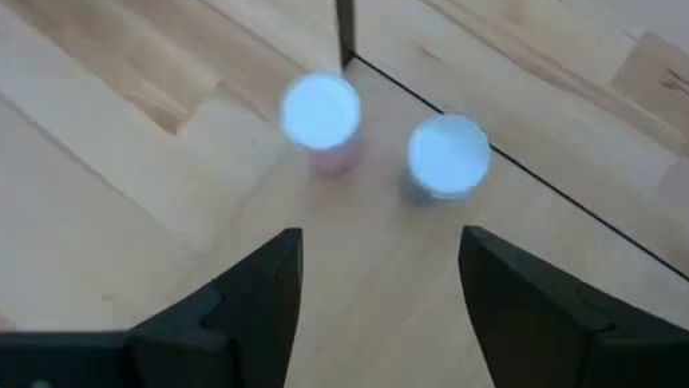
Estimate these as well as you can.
(1) What planar move lines the claw up with the pink bottle at pixel [320, 123], no forward motion? Give it in millimetres.
Solution: left 18 mm / up 21 mm
(2) Is the gripper going to be short of the pink bottle at pixel [320, 123] even after moving 20 mm in the direction it points?
Solution: yes
